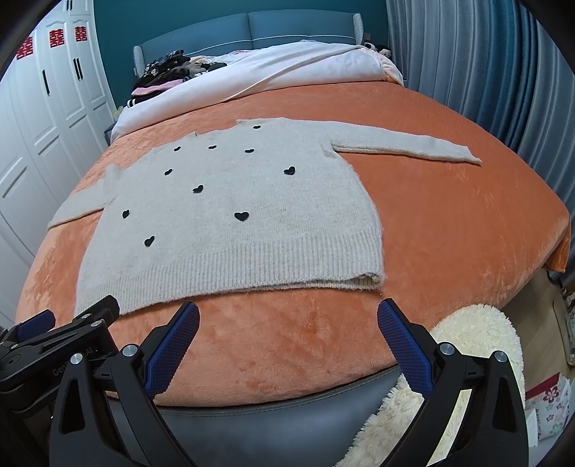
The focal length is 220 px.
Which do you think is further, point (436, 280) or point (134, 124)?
point (134, 124)

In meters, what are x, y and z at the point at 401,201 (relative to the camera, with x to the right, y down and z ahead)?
(0.186, -0.064, 0.328)

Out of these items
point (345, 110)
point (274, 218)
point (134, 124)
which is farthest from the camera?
point (134, 124)

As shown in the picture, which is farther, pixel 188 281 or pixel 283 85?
pixel 283 85

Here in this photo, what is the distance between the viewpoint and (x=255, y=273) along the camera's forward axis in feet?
0.823

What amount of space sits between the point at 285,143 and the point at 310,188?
184 mm

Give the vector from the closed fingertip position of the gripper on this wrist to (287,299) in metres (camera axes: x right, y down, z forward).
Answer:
(-0.002, 0.028, 0.107)

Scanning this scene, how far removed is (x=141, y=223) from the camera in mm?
329

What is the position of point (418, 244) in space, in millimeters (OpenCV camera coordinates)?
(181, 6, 271)

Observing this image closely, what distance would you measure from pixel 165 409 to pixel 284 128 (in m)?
0.612

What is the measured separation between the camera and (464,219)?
0.296 m

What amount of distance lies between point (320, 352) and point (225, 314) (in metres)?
0.109

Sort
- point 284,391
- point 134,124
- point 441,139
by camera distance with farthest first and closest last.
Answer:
1. point 134,124
2. point 441,139
3. point 284,391

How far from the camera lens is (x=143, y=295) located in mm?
236

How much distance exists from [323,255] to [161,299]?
20.5 cm

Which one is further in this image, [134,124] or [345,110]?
[134,124]

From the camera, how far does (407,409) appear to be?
0.143 meters

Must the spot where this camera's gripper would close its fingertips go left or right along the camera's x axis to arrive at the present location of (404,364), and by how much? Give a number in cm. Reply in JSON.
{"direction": "right", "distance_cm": 4.8}

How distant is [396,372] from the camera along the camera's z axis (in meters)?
0.186

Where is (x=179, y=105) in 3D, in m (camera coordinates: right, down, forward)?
(-0.521, -0.649, 0.826)

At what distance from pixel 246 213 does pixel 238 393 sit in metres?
0.238

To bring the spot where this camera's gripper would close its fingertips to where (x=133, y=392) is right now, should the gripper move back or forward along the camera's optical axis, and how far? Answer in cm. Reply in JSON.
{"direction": "back", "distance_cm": 8.7}

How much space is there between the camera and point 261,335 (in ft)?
0.699

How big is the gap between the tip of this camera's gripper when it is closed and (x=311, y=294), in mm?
114

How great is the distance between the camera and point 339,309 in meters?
0.225

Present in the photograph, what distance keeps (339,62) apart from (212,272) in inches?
53.20

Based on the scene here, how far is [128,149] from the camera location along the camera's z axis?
662 millimetres
